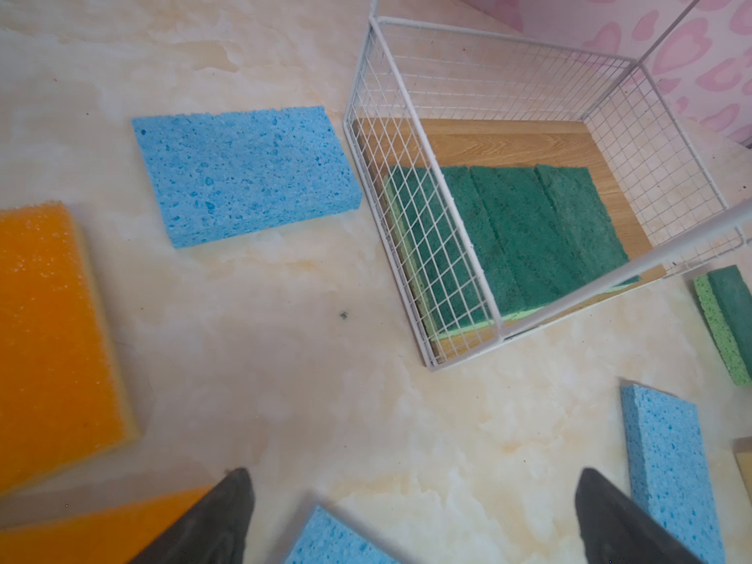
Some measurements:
- If the camera moved only as far as the green sponge at (x=736, y=319) is away, would it still fall short of the blue sponge at (x=344, y=562)?
- No
- If you moved straight from the lens to each object at the same pace, which trip, to the blue sponge at (x=344, y=562) or the green sponge at (x=736, y=319), would be slower?
- The green sponge
- If the camera swivels sideways, in which direction, left or right, does the green sponge at (x=736, y=319) get centred before it is lost?
- Right
- If I push the green sponge at (x=736, y=319) from its left side, will it move toward the centre or away from the centre of the photo?
- Away from the centre
